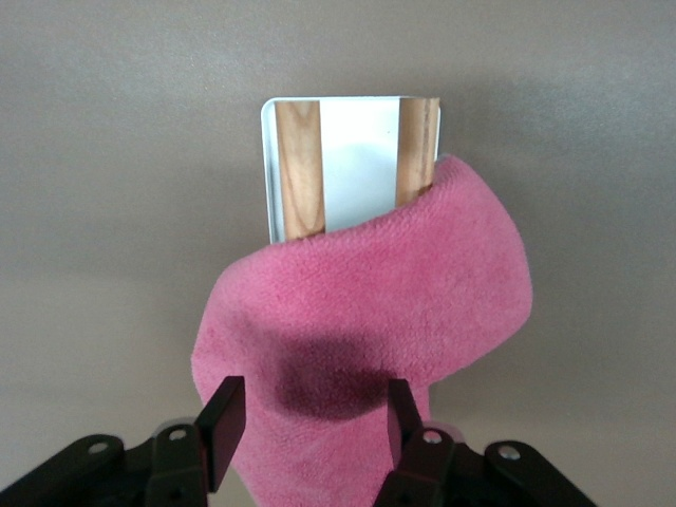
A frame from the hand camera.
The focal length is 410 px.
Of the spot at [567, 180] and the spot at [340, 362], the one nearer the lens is the spot at [340, 362].
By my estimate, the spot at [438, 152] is 25.5 cm from the camera.
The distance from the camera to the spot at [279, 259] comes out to 14.3 cm.
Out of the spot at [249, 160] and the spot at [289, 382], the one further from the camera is the spot at [249, 160].
